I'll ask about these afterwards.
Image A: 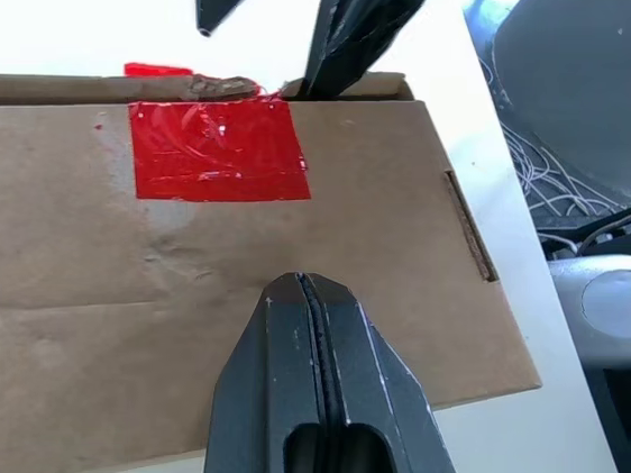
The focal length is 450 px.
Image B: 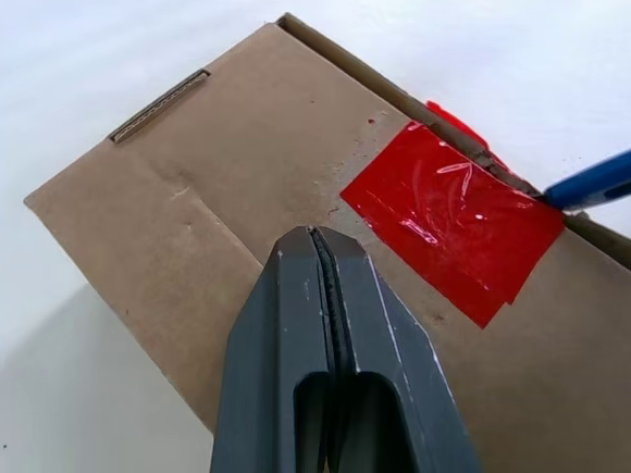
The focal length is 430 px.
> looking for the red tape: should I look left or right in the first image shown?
left
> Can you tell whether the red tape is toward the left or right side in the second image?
right
